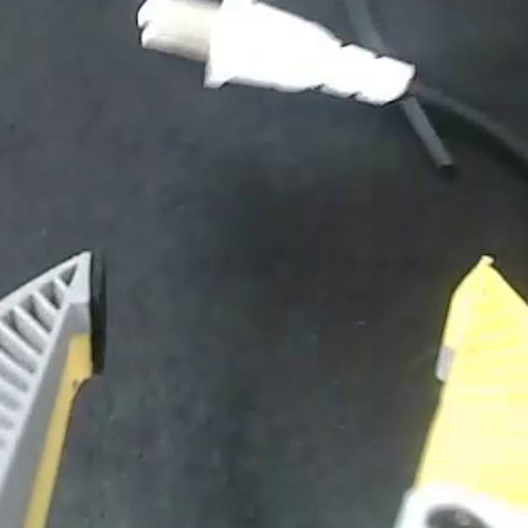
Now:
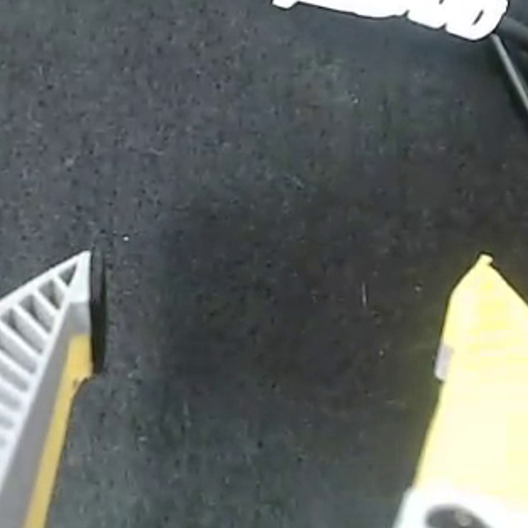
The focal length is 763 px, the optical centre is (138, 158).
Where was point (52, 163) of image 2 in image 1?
[30, 234]
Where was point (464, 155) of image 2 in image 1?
[389, 203]
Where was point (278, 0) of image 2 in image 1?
[208, 83]
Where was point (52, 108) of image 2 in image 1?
[24, 187]
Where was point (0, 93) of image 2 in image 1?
out of view
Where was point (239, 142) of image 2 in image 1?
[190, 205]
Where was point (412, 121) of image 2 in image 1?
[341, 176]
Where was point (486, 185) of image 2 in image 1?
[410, 228]
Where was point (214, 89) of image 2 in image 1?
[165, 160]
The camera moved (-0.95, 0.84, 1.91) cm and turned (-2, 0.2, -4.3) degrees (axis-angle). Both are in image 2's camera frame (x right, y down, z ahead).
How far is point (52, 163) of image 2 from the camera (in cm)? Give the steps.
In image 1: (30, 234)
Lens distortion: small
Corrected for the turn = (30, 234) rotated by (2, -0.2, 4.3) degrees = (23, 199)
Disparity in y = 199 - 163 = 36 px
Pixels from centre = 199 - 158 = 41 px
Depth = (focal length * move down - pixels from centre * move ahead) / disparity = (763 * 0.84 - 41 * 1.91) / 36 = (640.92 - 78.31) / 36 = 562.61 / 36 = 15.6 cm
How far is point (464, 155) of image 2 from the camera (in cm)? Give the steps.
In image 1: (389, 203)
Lens distortion: small
Corrected for the turn = (389, 203) rotated by (2, -0.2, 4.3) degrees = (383, 195)
Disparity in x = 383 - 464 = -81 px
Pixels from centre = 383 - 138 = 245 px
Depth = (focal length * move right - pixels from centre * move ahead) / disparity = (763 * (-0.95) - 245 * 1.91) / (-81) = (-724.85 - 467.95) / (-81) = -1192.8 / (-81) = 14.7 cm
